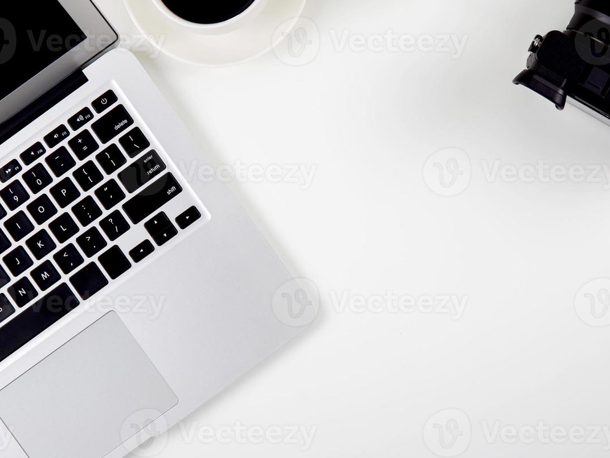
> Could you estimate how far the shift key at pixel (151, 198) is from the camera?
50.5 cm
> How far back from the lens is the black keyboard key at pixel (17, 333)?
50.8 cm
> What's the camera depth reading for point (183, 214)?
50.7 cm
> How much is the distance from the shift key at pixel (151, 198) to the black keyboard key at pixel (17, 333)?
13.0 cm
> Tell me how far into the scene point (191, 296) sits, measured from the camera.
51.6 cm
> I'd like the distance from the camera to point (456, 133).
55.3 cm
> How far do you reckon point (352, 254) is from point (191, 296)?
12.0 cm
